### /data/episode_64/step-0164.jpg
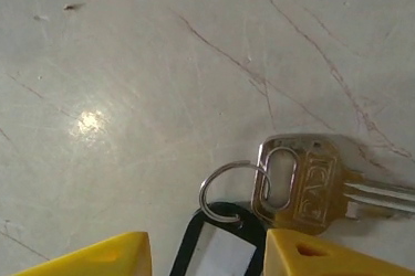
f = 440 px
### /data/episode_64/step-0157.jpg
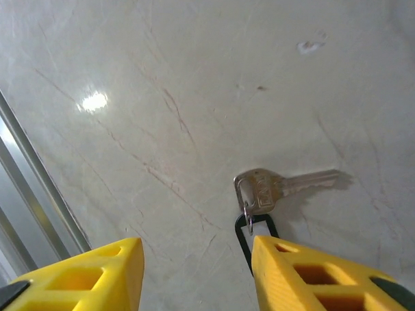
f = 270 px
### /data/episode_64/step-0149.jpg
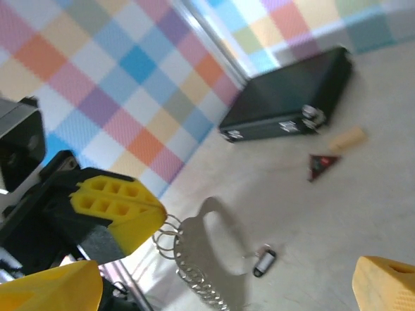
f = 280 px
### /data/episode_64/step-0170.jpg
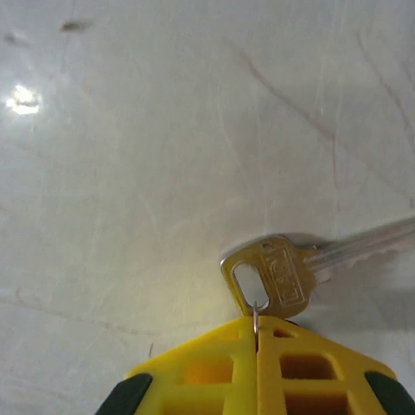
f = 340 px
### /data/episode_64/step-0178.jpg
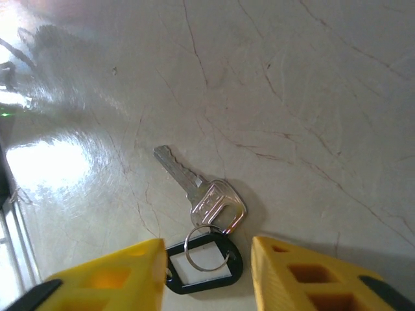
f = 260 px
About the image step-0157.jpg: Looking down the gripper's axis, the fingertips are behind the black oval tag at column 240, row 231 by 4.9 cm.
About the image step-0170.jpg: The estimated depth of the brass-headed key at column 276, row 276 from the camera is 9.0 cm.
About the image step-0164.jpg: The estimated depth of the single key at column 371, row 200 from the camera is 10.2 cm.
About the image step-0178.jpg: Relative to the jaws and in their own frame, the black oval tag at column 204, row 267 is 0.2 cm left, 1.9 cm down and 1.0 cm forward.
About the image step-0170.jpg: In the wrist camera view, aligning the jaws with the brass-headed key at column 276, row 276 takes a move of 0.5 cm right and 1.6 cm up.
